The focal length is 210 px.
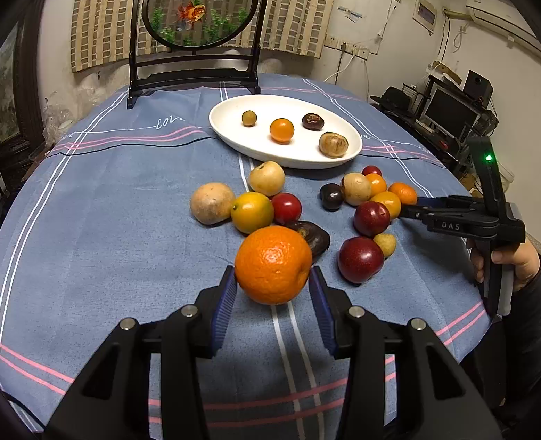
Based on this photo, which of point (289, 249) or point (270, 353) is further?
point (270, 353)

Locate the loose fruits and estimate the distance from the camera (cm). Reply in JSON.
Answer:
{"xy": [269, 204], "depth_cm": 19.0}

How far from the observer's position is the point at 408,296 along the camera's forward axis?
170 mm

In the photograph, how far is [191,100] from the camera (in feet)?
1.330

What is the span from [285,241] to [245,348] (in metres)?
0.084

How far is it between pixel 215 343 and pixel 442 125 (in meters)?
1.768

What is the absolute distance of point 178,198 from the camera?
0.215 meters

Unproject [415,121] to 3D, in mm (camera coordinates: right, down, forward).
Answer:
(895, -606, 995)

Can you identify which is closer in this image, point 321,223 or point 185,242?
point 185,242

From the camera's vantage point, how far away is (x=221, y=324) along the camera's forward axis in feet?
0.255

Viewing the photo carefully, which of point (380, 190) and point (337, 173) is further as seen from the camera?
point (337, 173)

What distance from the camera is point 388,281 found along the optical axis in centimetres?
18.2

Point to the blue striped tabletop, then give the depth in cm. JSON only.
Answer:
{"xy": [98, 239], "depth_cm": 16.2}

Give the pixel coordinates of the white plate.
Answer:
(306, 153)

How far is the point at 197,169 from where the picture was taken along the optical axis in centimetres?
25.1

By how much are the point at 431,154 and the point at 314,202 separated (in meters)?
0.478

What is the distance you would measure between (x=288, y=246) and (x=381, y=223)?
13.7 centimetres

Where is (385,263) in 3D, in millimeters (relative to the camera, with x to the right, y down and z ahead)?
(120, 46, 197)

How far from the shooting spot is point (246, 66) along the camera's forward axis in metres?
0.979

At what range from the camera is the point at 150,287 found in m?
0.147
